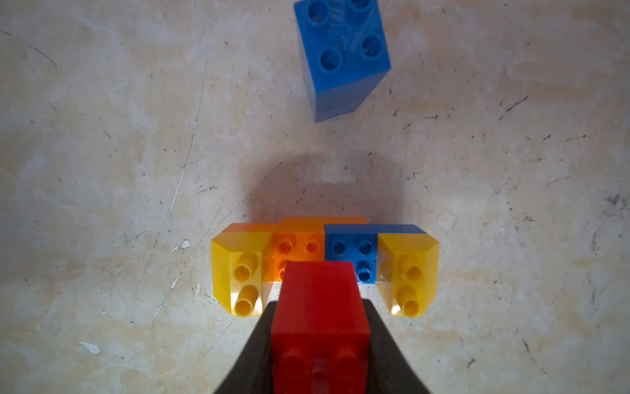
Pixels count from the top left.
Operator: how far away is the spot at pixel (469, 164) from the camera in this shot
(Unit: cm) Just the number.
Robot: 17.5
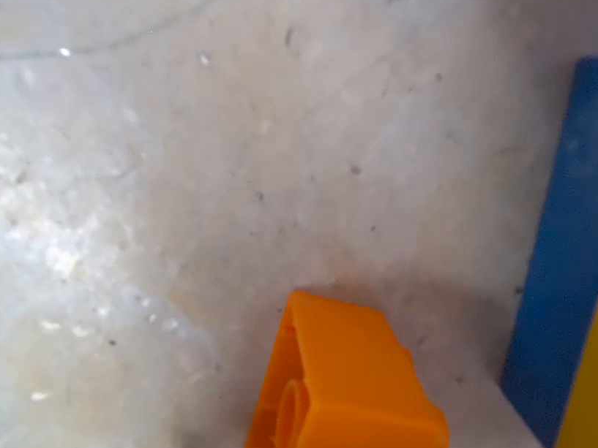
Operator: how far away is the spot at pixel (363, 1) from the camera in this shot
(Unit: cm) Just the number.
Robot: 8.1
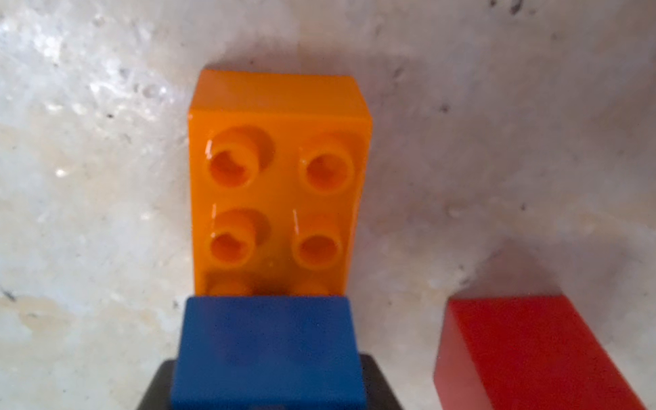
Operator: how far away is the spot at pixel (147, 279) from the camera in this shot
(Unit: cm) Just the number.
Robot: 11.7
